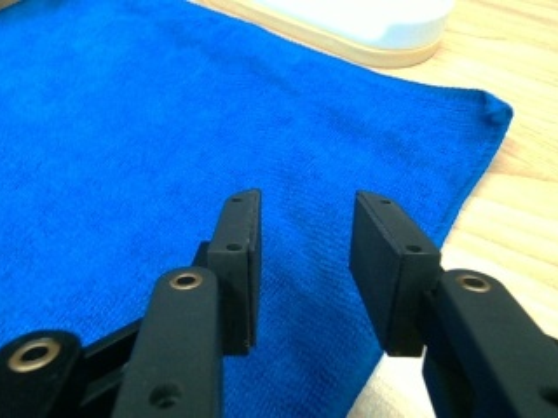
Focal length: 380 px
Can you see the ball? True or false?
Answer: false
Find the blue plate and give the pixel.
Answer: I can't answer that: there isn't a blue plate in the photo.
